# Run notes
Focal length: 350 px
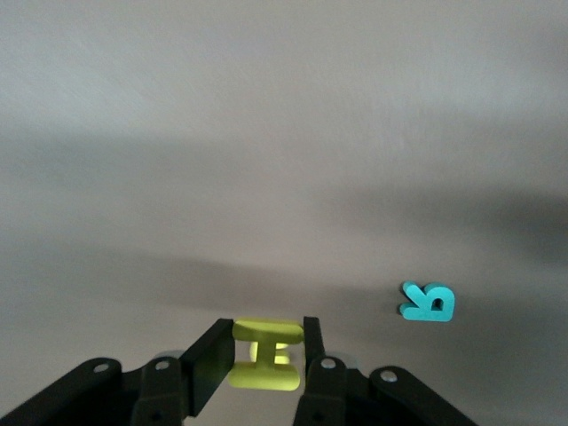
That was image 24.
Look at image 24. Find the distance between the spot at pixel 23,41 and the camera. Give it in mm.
Roughly 204 mm
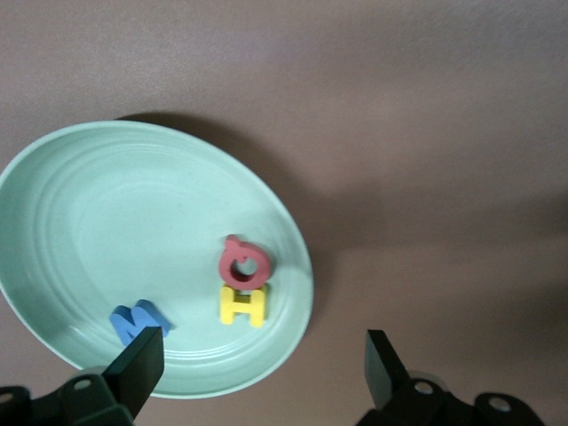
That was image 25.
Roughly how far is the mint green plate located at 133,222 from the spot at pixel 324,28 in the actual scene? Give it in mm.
Roughly 159 mm
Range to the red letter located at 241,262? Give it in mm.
Roughly 215 mm
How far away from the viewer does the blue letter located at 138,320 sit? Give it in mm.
Roughly 242 mm
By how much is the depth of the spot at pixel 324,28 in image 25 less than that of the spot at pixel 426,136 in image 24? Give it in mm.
45 mm
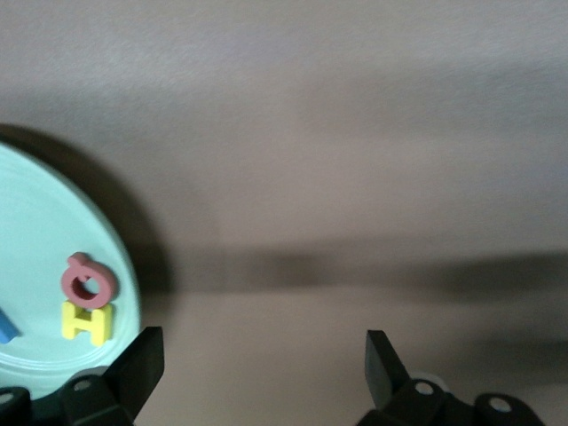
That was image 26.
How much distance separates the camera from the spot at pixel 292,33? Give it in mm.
Roughly 170 mm
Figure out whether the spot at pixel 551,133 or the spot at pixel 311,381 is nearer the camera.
The spot at pixel 551,133
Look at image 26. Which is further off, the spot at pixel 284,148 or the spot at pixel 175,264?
The spot at pixel 175,264
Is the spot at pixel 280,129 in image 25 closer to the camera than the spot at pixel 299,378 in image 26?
Yes
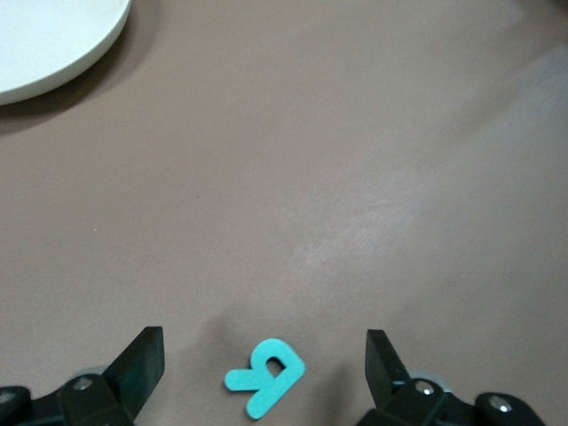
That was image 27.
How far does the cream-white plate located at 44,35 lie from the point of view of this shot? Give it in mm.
Roughly 248 mm
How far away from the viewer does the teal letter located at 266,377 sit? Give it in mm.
Roughly 160 mm
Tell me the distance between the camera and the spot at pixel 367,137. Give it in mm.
Roughly 229 mm
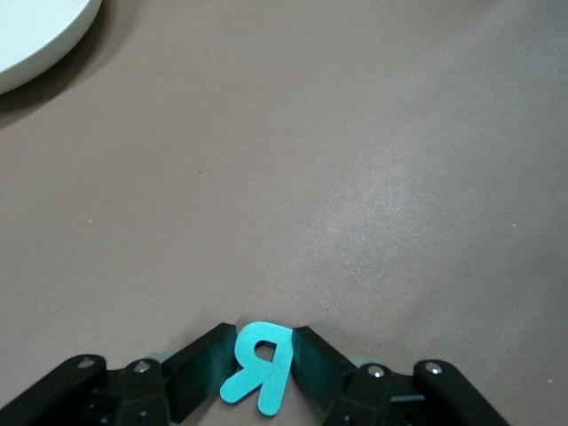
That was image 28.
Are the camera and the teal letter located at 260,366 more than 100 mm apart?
Yes
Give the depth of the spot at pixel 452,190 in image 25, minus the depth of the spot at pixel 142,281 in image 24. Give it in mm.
-35 mm
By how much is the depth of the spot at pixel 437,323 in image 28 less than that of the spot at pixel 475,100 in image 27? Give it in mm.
95 mm
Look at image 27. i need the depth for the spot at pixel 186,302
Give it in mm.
Roughly 181 mm
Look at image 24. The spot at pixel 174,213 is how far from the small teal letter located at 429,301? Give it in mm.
Roughly 177 mm
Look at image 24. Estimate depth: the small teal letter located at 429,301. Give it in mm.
Roughly 226 mm
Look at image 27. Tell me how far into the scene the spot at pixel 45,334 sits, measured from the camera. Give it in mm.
Roughly 171 mm
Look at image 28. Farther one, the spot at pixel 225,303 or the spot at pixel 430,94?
The spot at pixel 430,94
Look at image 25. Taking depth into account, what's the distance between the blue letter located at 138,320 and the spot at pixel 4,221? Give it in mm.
Roughly 102 mm
